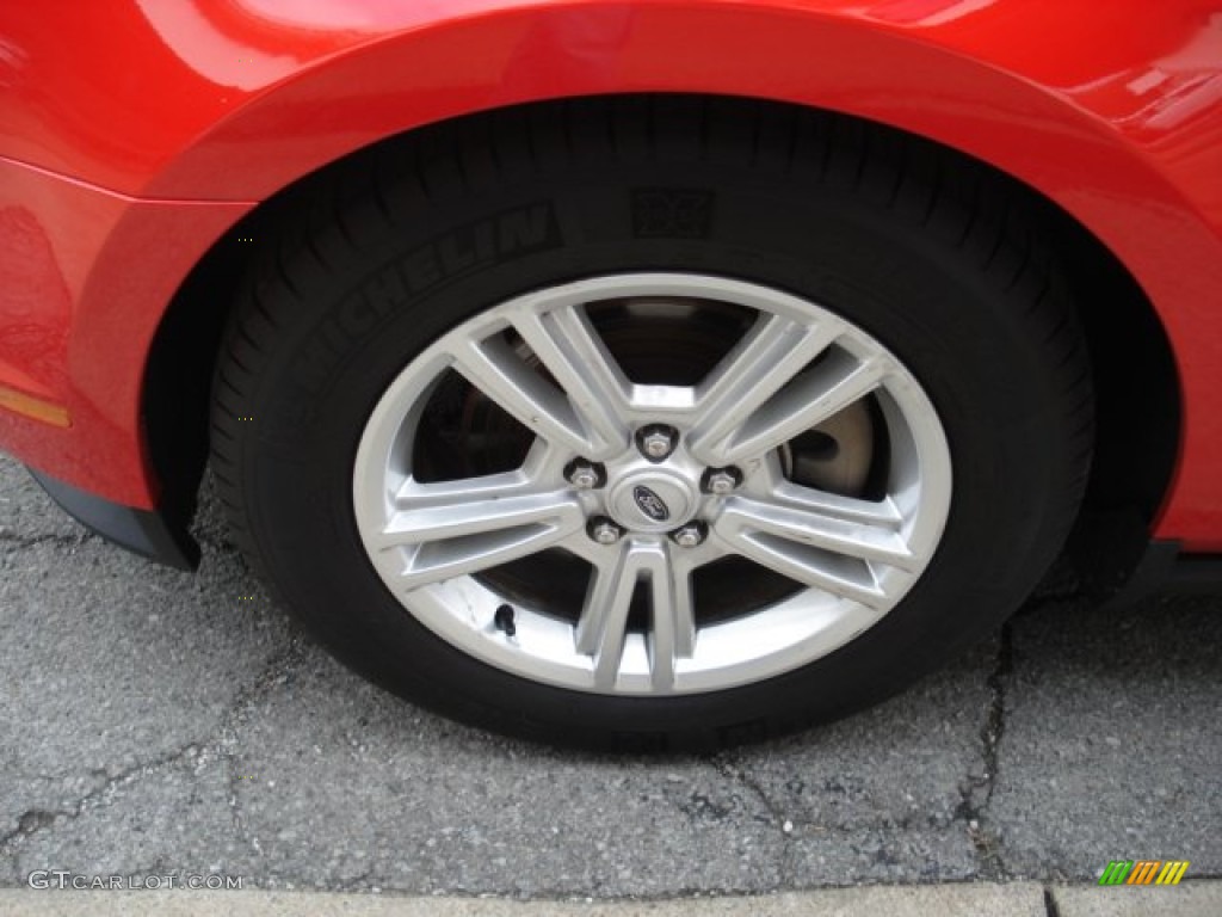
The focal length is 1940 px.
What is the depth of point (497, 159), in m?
1.353
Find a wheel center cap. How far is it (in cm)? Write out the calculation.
Position in the image: (652, 500)
Opposite edges: (609, 503), (696, 499)
Apparent span = sqrt((696 - 609)^2 + (503 - 499)^2) = 87 px
Real span: about 6.8 cm
Distance = focal length * real span / apparent span = 1940 * 6.8 / 87 = 151.6 cm
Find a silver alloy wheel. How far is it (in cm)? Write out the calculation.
Position in the image: (652, 493)
Opposite edges: (353, 498), (950, 482)
Apparent span = sqrt((950 - 353)^2 + (498 - 482)^2) = 597 px
Real span: about 47.2 cm
Distance = focal length * real span / apparent span = 1940 * 47.2 / 597 = 153.4 cm
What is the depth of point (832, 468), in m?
1.615
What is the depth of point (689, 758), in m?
1.686
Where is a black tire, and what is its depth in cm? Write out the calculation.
Position in the image: (616, 220)
Opposite edges: (218, 379), (1086, 361)
Apparent span = sqrt((1086 - 218)^2 + (379 - 361)^2) = 868 px
Real span: about 62.7 cm
Distance = focal length * real span / apparent span = 1940 * 62.7 / 868 = 140.1 cm
